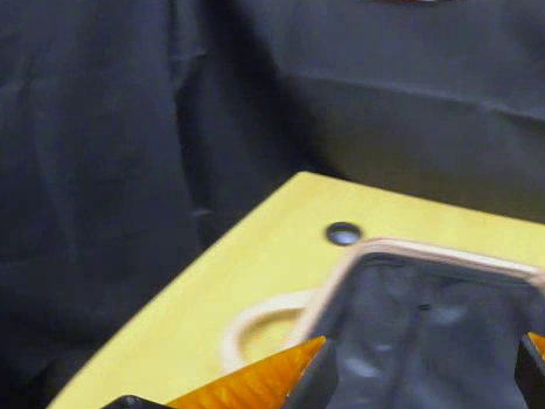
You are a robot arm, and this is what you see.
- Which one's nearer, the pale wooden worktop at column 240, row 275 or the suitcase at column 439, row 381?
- The suitcase.
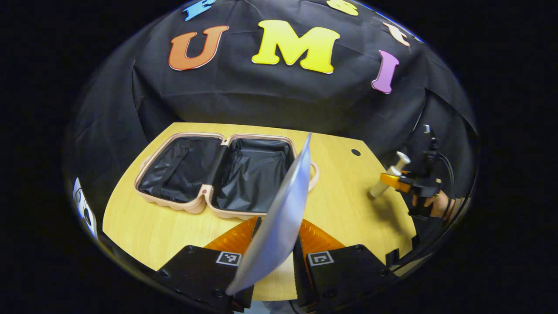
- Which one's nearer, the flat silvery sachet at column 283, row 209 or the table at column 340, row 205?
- The flat silvery sachet.
